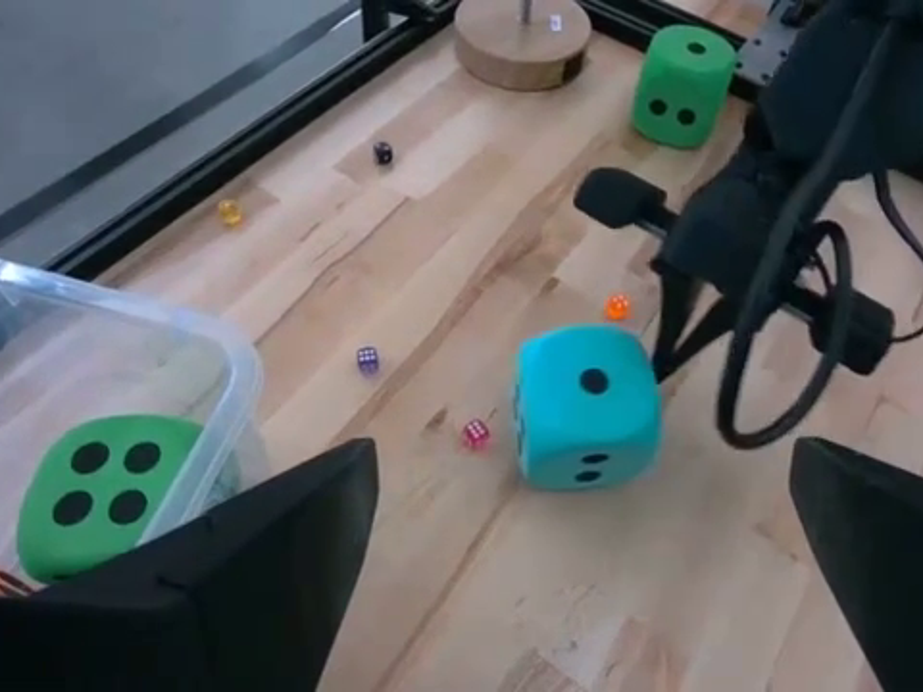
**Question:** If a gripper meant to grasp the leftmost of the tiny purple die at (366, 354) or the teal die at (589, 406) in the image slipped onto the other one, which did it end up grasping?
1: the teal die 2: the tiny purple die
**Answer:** 1

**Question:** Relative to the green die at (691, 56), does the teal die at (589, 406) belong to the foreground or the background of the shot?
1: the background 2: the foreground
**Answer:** 2

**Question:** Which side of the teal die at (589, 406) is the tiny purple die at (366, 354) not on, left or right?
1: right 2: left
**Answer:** 1

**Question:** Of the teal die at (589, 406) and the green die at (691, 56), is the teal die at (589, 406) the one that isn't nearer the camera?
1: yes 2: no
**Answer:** 2

